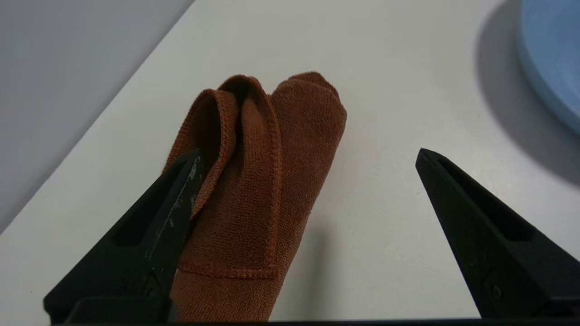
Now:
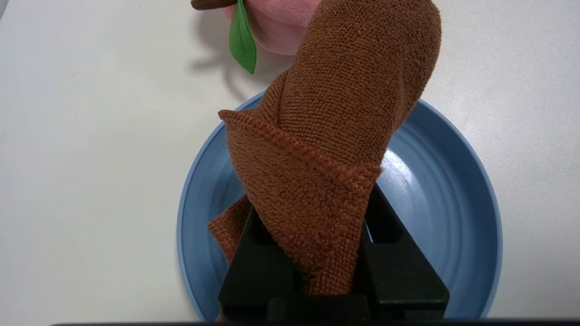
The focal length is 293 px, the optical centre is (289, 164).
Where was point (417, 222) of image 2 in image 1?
out of view
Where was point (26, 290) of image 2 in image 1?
[304, 64]
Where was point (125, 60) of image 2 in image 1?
out of view
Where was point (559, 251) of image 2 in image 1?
out of view
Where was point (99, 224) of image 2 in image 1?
[385, 29]
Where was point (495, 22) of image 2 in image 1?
out of view
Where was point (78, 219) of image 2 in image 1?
[363, 22]
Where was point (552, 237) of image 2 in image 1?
out of view
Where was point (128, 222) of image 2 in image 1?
[416, 33]
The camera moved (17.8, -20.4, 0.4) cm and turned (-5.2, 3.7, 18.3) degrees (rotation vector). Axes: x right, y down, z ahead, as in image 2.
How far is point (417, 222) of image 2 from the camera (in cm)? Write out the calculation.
In image 1: out of view, so can't triangulate
Depth ≈ 19.8 cm
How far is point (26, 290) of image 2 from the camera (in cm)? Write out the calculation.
In image 1: (304, 64)
Lens distortion: small
Without the rotation = (304, 64) rotated by (5.2, -3.7, -18.3) degrees = (248, 37)
Disparity in y = 37 − 290 = -253 px
Pixels from centre = 37 − 164 = -127 px
Depth = (focal length × move down − pixels from centre × move ahead) ÷ disparity = (293 × (-20.4) − (-127) × 0.4) ÷ (-253) = (-5977.2 − (-50.8)) ÷ (-253) = -5926.4 ÷ (-253) = 23.4 cm
